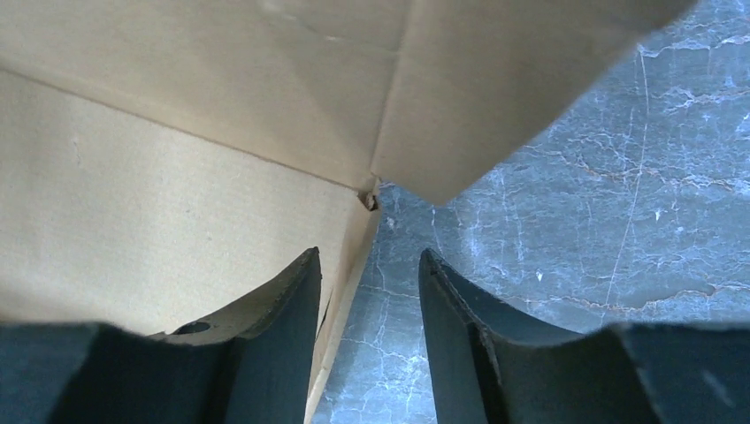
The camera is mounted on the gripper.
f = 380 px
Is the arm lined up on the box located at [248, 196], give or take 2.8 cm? No
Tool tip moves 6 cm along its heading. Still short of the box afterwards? No
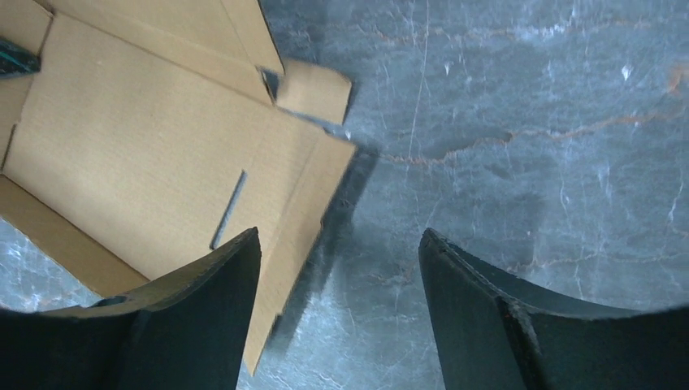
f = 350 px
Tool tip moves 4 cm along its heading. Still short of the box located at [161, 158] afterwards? Yes
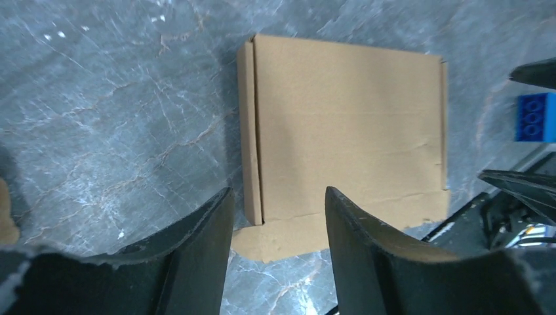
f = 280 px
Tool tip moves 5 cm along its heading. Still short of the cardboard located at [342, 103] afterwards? Yes
